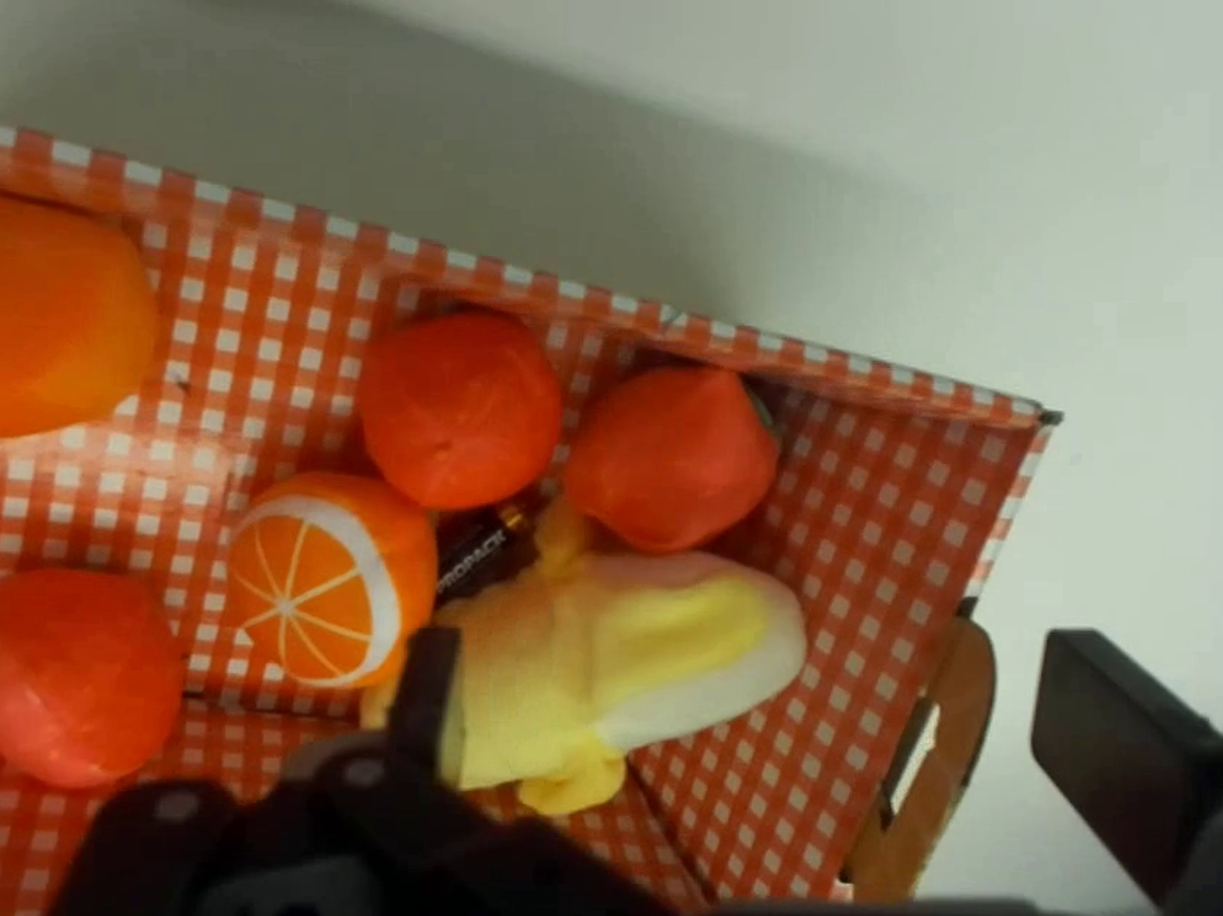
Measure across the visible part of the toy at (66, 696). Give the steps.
Physical span ≈ 5.2 cm
Edges: (54, 785), (83, 570)
Apparent span = √((83 − 54)² + (785 − 570)²) = 217 px
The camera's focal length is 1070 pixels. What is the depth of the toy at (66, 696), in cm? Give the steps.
Distance = focal length × physical span ÷ apparent span = 1070 × 5.2 ÷ 217 = 25.6 cm
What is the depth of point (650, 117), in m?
0.283
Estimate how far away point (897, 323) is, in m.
0.328
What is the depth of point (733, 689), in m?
0.257
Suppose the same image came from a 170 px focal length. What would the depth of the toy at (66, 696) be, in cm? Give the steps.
Distance = focal length × physical span ÷ apparent span = 170 × 5.2 ÷ 217 = 4.1 cm
